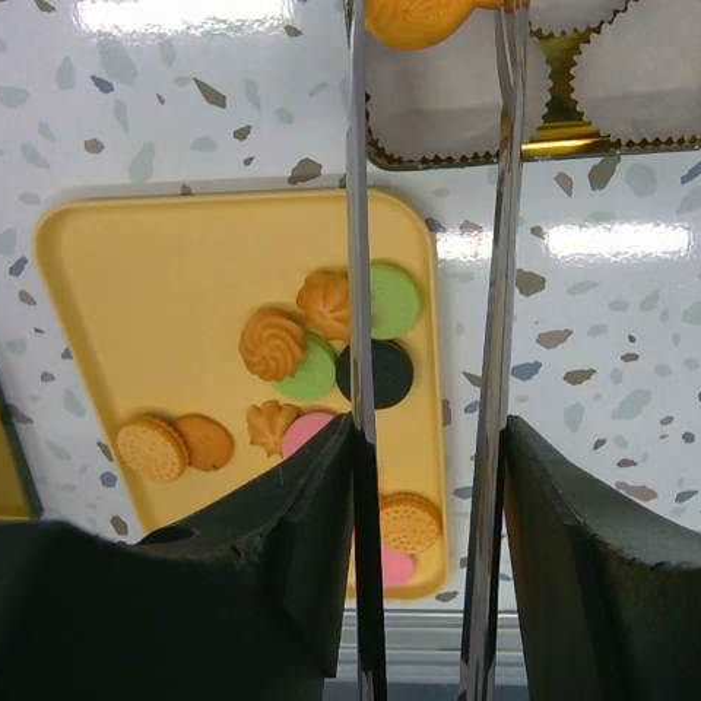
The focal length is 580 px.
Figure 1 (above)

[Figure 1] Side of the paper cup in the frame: right.
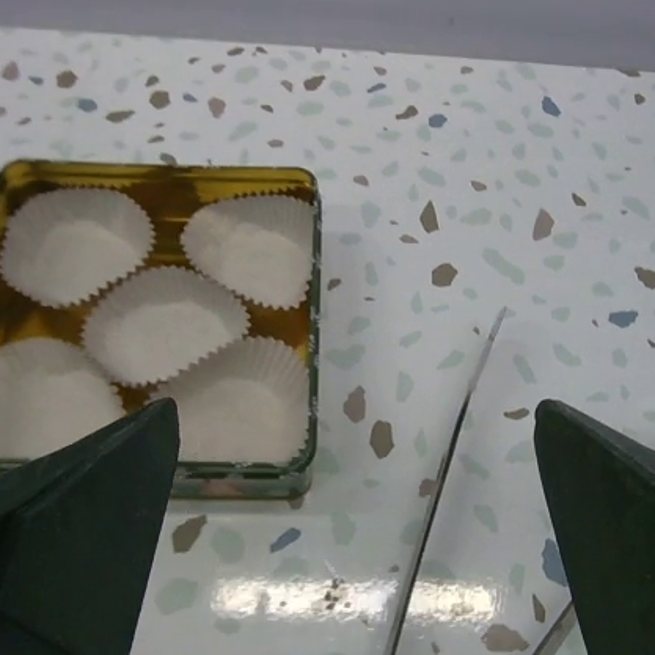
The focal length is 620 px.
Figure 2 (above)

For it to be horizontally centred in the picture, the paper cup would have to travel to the right.
